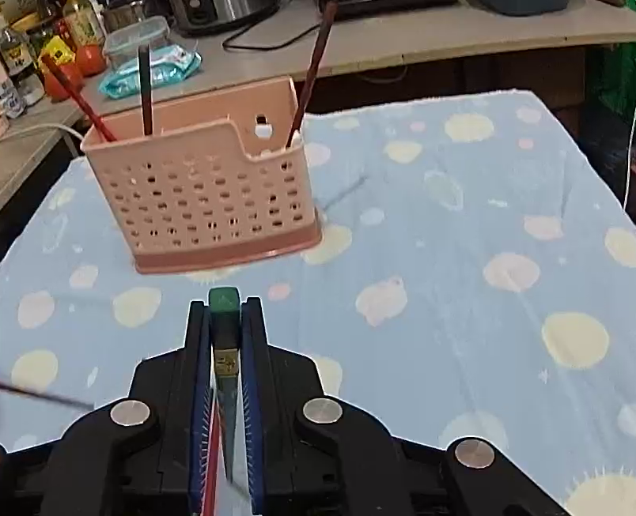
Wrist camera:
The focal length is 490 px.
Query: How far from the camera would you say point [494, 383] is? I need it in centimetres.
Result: approximately 31.6 cm
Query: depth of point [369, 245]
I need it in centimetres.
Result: approximately 43.7 cm
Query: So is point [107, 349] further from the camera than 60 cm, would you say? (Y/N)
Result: N
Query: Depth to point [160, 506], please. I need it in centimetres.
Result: approximately 6.7 cm
